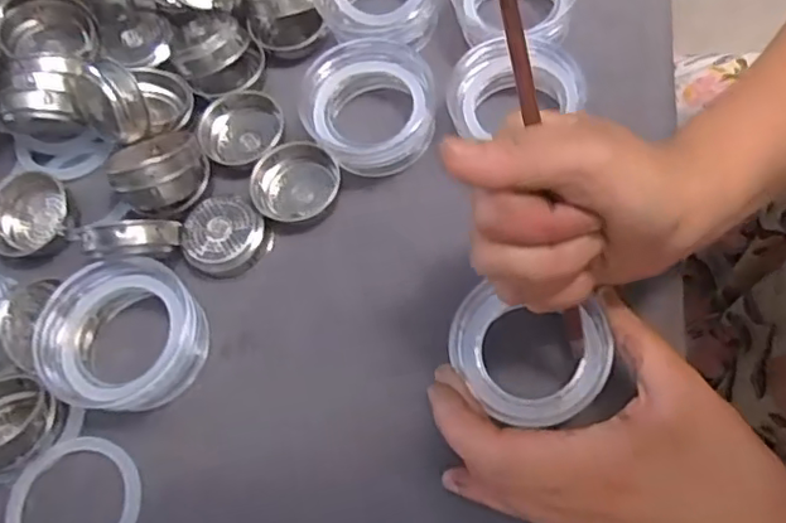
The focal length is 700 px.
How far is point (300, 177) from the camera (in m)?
0.36
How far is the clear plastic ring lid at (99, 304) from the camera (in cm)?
33.1
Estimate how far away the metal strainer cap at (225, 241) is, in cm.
35.4
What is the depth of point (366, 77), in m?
0.36
